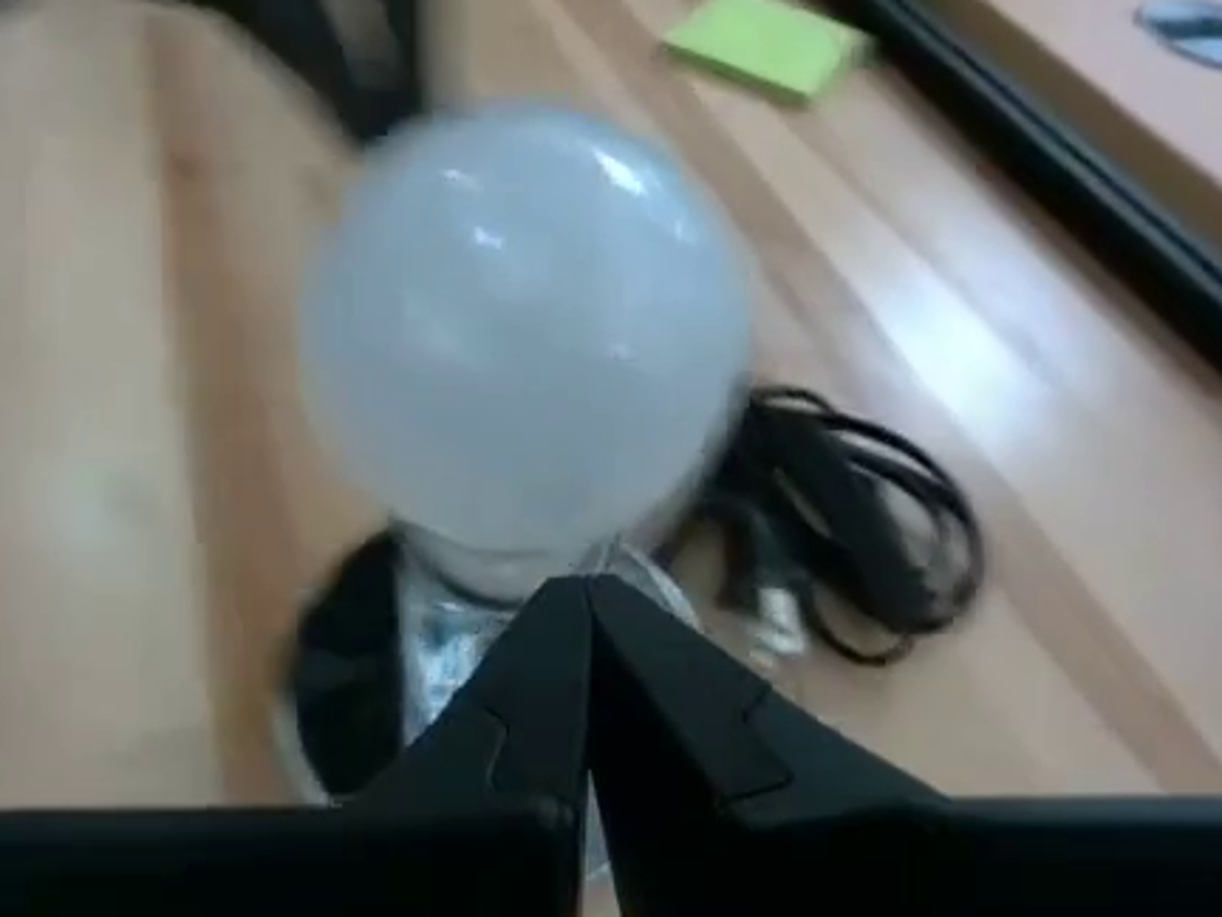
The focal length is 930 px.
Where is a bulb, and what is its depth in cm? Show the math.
Pixel: (527, 321)
Opposite edges: (334, 232), (717, 434)
Span in the image = √((717 - 334)² + (434 - 232)²) = 433 px
Real span ≈ 6.2 cm
Depth = focal length × real span / span in the image = 930 × 6.2 / 433 = 13.3 cm
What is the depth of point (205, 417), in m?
0.271
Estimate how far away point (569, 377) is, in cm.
12.5
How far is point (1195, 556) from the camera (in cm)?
26.4
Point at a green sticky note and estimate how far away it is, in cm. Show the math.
Pixel: (753, 38)
Opposite edges: (693, 13), (837, 70)
Span in the image = √((837 - 693)² + (70 - 13)²) = 155 px
Real span ≈ 7.4 cm
Depth = focal length × real span / span in the image = 930 × 7.4 / 155 = 44.4 cm
